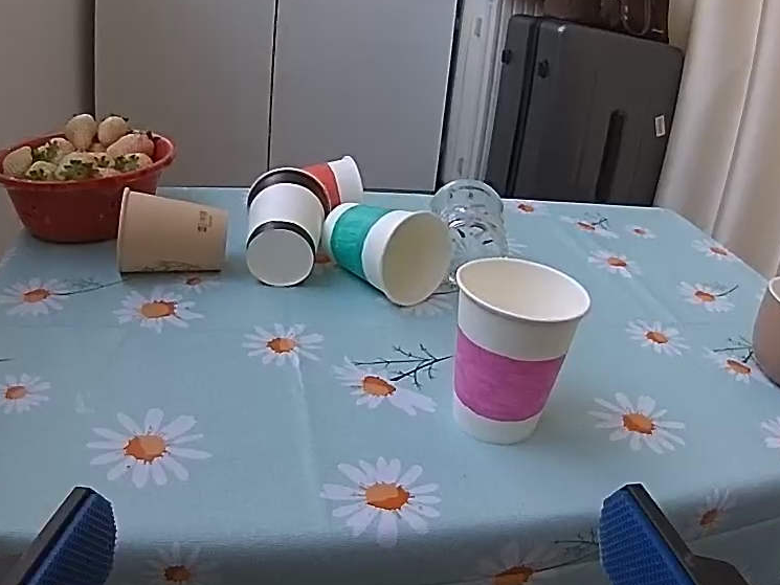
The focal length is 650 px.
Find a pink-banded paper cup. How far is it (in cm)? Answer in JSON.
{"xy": [506, 362], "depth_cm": 33.7}
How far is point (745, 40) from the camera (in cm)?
114.3
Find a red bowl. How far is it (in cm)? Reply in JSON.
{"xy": [58, 211], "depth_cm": 51.6}
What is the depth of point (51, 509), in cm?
28.7
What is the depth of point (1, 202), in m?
1.093
